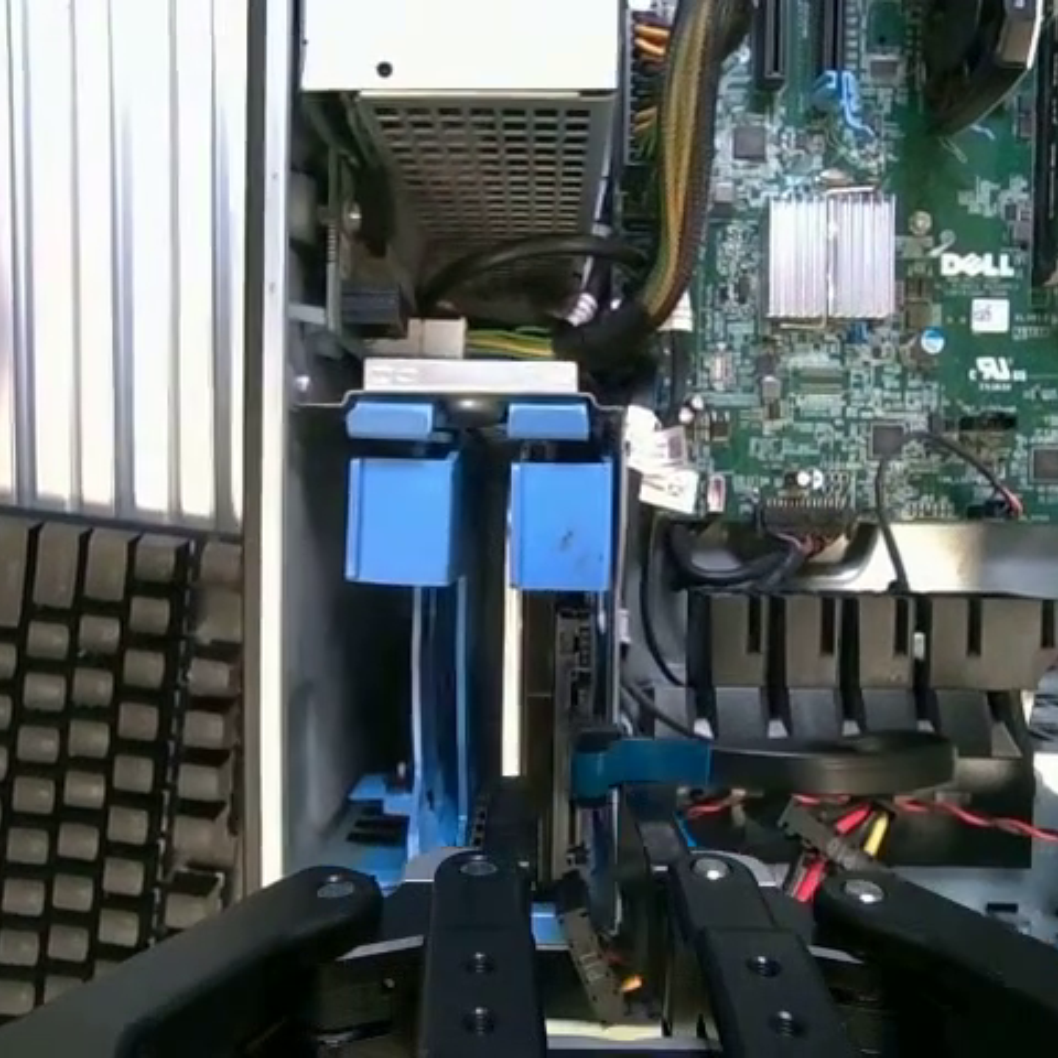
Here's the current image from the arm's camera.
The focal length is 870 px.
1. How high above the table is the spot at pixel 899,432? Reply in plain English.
Relative to the table, the height of the spot at pixel 899,432 is 15mm.
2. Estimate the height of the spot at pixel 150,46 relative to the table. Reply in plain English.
Measured up from the table, the spot at pixel 150,46 is at 0mm.
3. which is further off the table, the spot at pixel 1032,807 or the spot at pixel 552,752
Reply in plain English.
Of the spot at pixel 1032,807 and the spot at pixel 552,752, the spot at pixel 552,752 is higher.
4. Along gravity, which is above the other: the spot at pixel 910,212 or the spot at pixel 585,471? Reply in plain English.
The one that's higher is the spot at pixel 585,471.
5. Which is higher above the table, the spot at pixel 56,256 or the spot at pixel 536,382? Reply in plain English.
The one that's higher is the spot at pixel 536,382.
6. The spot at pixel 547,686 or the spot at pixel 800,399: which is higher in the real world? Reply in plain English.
The one that's higher is the spot at pixel 547,686.
